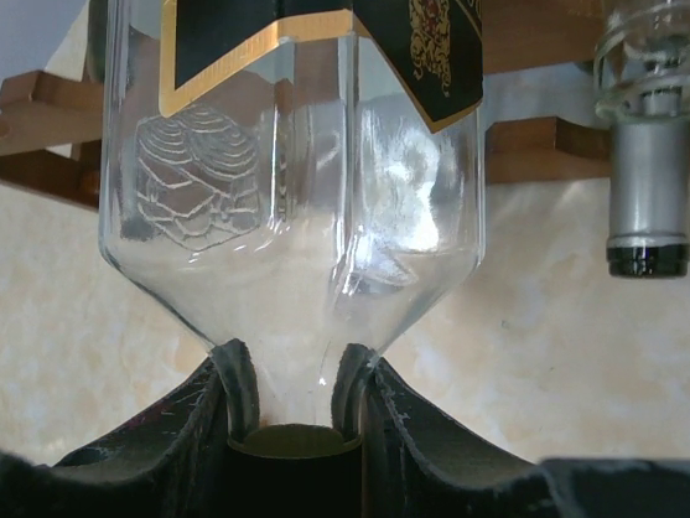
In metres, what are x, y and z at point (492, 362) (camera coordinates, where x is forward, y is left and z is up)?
(0.267, -0.072, -0.051)

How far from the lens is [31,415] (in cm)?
41.4

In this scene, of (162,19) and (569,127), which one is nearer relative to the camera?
(162,19)

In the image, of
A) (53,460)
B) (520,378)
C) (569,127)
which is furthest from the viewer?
(53,460)

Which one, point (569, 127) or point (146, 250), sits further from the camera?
point (569, 127)

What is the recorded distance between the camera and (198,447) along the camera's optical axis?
75mm

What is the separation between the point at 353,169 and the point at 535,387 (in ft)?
0.678

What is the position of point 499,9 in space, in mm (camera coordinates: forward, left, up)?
(142, -40, 64)

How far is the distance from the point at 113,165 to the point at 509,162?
198 mm

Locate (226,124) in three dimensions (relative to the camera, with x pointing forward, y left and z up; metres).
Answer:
(0.084, 0.019, 0.021)

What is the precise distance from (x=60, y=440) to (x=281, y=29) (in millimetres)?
418

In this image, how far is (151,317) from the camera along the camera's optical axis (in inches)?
14.70

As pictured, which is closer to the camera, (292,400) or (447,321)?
(292,400)

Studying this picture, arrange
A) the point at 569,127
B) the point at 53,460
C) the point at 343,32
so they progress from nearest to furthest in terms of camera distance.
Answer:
the point at 343,32 → the point at 569,127 → the point at 53,460

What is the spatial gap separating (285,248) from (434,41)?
0.152 ft

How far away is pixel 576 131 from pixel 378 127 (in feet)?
0.591

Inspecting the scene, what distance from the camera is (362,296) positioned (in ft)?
0.295

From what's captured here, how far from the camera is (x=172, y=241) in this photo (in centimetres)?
8.9

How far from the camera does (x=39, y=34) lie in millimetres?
495

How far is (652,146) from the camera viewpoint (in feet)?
0.692

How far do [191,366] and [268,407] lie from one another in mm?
272

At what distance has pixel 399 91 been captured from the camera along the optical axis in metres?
0.090

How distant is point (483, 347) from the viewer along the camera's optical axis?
0.886 feet
